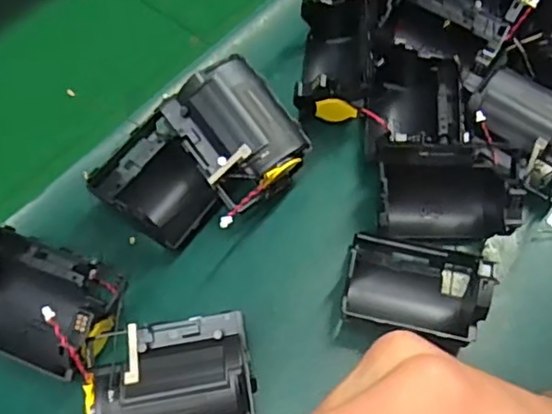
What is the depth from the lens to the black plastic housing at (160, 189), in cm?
32.4
